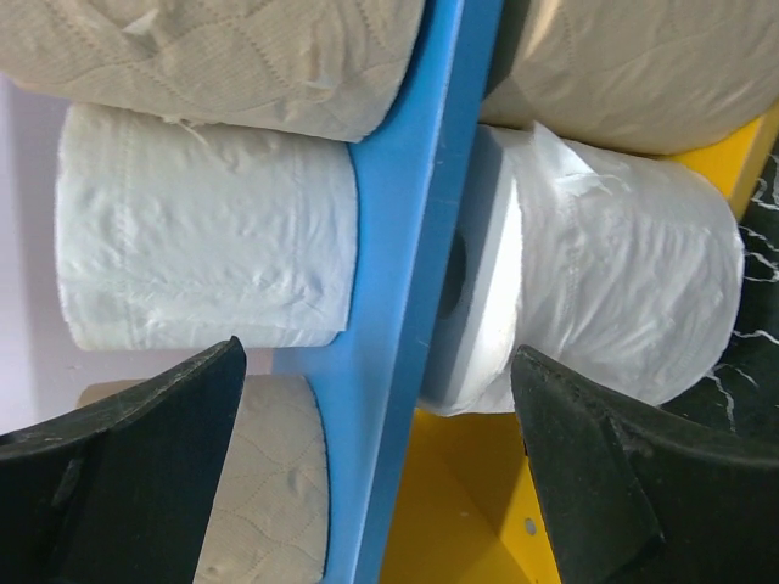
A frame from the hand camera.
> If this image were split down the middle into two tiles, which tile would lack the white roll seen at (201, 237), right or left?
right
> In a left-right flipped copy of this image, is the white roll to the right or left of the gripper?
right
